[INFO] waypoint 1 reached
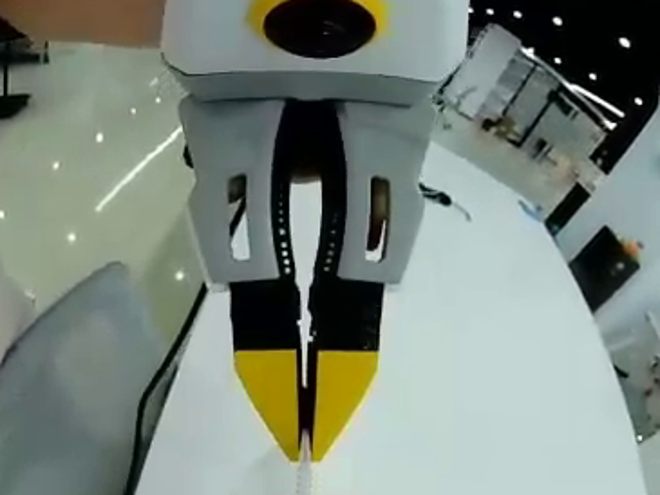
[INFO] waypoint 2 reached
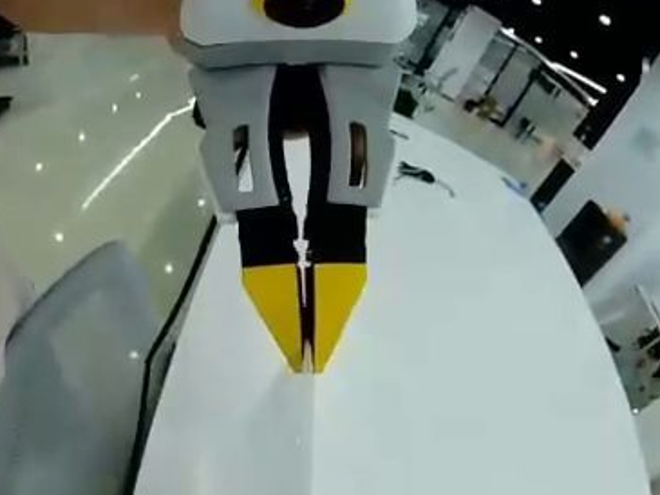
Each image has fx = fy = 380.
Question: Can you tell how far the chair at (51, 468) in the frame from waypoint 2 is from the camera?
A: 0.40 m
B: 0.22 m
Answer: B

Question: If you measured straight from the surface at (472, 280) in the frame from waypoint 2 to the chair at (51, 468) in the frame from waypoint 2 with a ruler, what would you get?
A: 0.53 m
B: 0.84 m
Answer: B

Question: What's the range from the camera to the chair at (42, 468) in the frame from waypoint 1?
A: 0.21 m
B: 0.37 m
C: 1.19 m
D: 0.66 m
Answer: A

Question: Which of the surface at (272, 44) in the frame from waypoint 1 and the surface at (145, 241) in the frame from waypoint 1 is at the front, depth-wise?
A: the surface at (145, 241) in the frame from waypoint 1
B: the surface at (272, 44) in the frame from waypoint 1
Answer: B

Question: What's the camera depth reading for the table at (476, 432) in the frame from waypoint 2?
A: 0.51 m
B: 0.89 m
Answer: A

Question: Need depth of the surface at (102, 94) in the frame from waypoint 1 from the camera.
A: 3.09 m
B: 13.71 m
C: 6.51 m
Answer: A

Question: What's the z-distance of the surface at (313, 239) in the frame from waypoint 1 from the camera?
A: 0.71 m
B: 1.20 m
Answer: A

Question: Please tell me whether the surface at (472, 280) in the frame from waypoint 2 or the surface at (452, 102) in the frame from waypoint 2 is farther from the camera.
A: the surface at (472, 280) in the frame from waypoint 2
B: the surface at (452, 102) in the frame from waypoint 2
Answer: B

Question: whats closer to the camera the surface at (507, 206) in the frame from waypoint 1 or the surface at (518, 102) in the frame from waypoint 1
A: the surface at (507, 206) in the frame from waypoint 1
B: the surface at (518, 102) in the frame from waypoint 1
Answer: A

